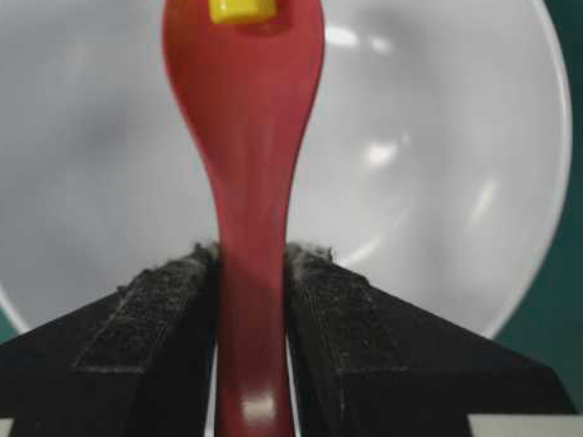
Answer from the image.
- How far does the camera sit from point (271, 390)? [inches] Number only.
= 5.9
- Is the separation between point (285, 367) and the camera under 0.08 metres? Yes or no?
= no
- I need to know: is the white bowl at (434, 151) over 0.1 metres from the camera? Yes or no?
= yes
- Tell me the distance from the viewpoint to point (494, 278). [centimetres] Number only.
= 20.3
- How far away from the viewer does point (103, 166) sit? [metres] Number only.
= 0.244
